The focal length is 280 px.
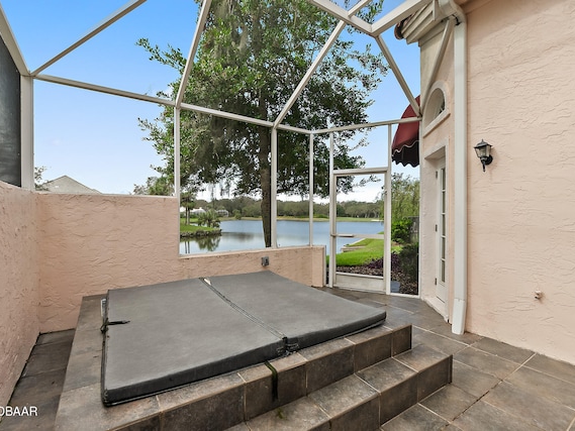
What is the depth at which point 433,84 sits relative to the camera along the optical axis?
3.76 m

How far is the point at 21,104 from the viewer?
267 centimetres

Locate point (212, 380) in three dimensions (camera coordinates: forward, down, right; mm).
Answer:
(1490, 895, -410)

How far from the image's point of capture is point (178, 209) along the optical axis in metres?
3.60

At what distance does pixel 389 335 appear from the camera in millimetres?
2109

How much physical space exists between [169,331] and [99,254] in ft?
5.84

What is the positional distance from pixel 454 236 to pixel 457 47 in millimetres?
2057

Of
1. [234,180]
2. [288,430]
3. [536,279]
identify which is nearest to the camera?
[288,430]

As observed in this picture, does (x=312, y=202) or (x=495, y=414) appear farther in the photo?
(x=312, y=202)

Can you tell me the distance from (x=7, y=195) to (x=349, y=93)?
4.63m

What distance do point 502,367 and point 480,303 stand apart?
0.76 metres

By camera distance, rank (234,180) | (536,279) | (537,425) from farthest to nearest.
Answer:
(234,180) > (536,279) > (537,425)

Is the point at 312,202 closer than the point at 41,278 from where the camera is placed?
No

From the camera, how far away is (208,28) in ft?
10.8

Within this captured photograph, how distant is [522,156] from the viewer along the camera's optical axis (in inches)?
105

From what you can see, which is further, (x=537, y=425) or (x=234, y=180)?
(x=234, y=180)

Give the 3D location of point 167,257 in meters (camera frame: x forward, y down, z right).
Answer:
(3.49, 0.54, -1.54)

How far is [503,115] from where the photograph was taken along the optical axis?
2.77 meters

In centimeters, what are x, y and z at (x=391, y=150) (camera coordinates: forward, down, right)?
(443, -102, 164)

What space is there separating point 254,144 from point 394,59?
7.58 ft

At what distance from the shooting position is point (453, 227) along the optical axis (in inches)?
128

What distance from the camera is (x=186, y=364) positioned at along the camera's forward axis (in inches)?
58.1

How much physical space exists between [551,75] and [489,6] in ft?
3.23
